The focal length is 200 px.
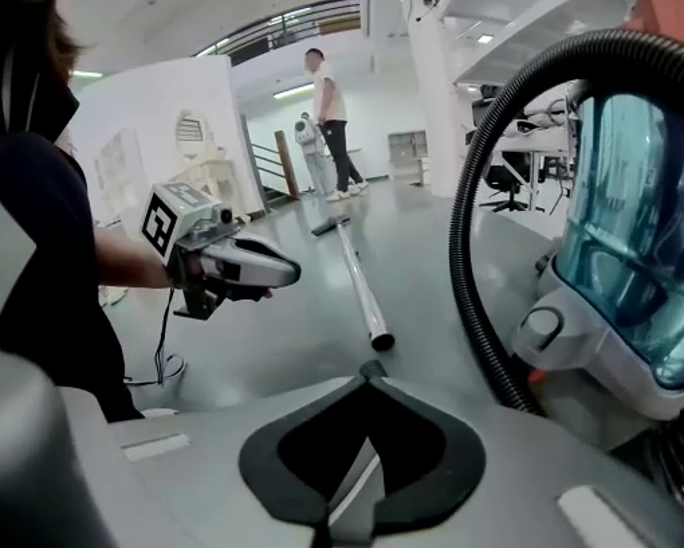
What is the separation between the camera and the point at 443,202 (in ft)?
3.68

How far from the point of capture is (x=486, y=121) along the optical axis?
19.9cm

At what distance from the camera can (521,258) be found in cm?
39.8

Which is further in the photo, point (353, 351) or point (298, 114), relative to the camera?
point (298, 114)

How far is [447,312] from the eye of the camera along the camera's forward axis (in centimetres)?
32.9

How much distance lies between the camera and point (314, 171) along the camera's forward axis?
3571 mm

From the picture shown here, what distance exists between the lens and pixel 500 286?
1.108ft

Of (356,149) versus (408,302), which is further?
(356,149)

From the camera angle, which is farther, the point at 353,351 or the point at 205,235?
the point at 353,351

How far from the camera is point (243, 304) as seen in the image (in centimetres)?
55.7

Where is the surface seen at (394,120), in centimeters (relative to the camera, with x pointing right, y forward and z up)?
(113.4, 392.2, 357.3)

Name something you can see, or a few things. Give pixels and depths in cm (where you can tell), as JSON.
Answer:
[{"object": "wand", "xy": [354, 278], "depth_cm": 50.2}, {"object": "nozzle", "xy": [327, 227], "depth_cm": 99.0}, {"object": "person", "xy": [327, 114]}]

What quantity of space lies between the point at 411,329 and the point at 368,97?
5.34 m

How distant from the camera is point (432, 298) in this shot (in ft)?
1.22

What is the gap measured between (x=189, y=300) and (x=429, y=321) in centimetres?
35.7

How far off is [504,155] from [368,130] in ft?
12.86

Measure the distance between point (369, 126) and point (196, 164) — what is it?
3.84 meters

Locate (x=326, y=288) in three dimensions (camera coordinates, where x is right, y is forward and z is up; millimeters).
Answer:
(-40, 522, -36)
